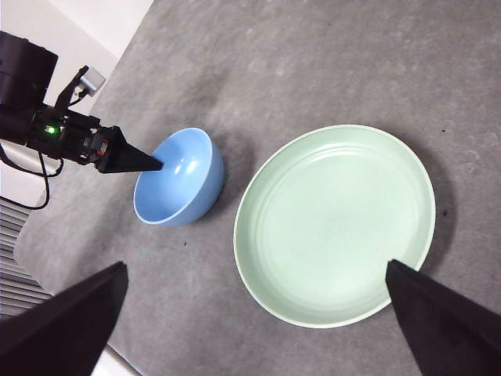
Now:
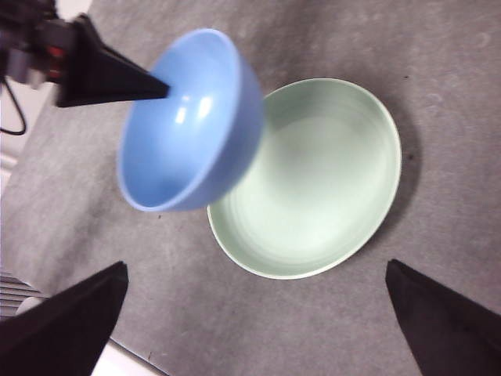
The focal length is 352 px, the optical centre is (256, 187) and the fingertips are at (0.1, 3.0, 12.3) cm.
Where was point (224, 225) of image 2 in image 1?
[249, 261]
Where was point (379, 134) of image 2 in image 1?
[412, 184]
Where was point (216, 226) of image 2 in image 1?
[240, 261]
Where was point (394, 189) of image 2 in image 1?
[426, 246]
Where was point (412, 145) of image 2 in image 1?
[447, 201]
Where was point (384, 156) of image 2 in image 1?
[417, 207]
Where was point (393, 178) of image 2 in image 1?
[426, 234]
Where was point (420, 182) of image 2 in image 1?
[454, 241]
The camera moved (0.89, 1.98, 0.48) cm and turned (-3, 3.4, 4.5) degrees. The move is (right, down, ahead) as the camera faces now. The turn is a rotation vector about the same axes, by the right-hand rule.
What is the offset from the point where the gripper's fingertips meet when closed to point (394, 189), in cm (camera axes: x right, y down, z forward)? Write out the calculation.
In image 1: (426, 246)
Lens distortion: small
Corrected for the turn = (426, 246) rotated by (3, -3.4, -4.5) degrees = (403, 214)
Parallax in y = 214 - 189 = 25 px
Pixels from centre = 214 - 187 = 27 px
Depth = (focal length × move down - pixels from centre × move ahead) / parallax = (352 × 1.98 - 27 × 0.48) / 25 = (696.96 - 12.96) / 25 = 684 / 25 = 27.4 cm
Right of the camera = (x - centre x) × depth / focal length = (394 - 256) × 27.4 / 352 = 10.7 cm
Down from the camera = (y - centre y) × depth / focal length = (189 - 187) × 27.4 / 352 = 0.2 cm
From the fingertips = (right, down, depth) - fingertips = (10.7, 0.2, 27.4) - (0.1, 3.0, 12.3) = (10.6, -2.8, 15.1) cm
Would closing now pinch that exact spot? no
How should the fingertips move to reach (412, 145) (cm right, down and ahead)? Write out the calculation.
In image 1: (447, 201)
Lens distortion: small
Corrected for the turn = (447, 201) rotated by (3, -3.4, -4.5) degrees = (421, 169)
Parallax in y = 169 - 145 = 24 px
Pixels from centre = 169 - 187 = -18 px
Depth = (focal length × move down - pixels from centre × move ahead) / parallax = (352 × 1.98 - (-18) × 0.48) / 24 = (696.96 - (-8.64)) / 24 = 705.6 / 24 = 29.4 cm
Right of the camera = (x - centre x) × depth / focal length = (412 - 256) × 29.4 / 352 = 13.0 cm
Down from the camera = (y - centre y) × depth / focal length = (145 - 187) × 29.4 / 352 = -3.5 cm
From the fingertips = (right, down, depth) - fingertips = (13.0, -3.5, 29.4) - (0.1, 3.0, 12.3) = (12.9, -6.5, 17.1) cm
Would closing now pinch that exact spot? no
